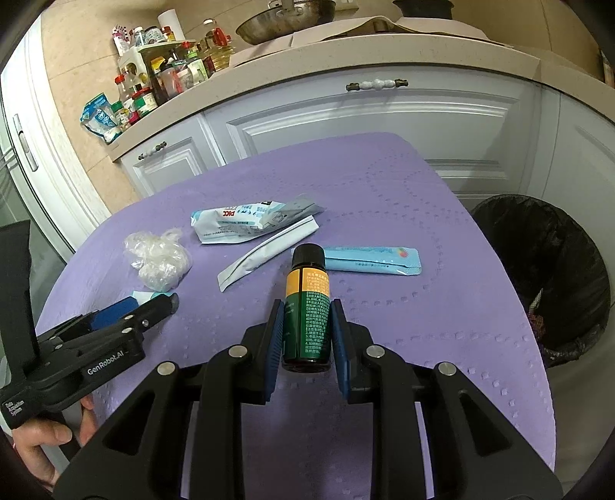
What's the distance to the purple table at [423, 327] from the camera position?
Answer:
12.0 centimetres.
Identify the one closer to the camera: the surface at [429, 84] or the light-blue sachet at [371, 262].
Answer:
The light-blue sachet at [371, 262].
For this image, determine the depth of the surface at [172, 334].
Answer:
16.0 centimetres.
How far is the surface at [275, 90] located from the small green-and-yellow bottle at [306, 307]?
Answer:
46.3 centimetres.
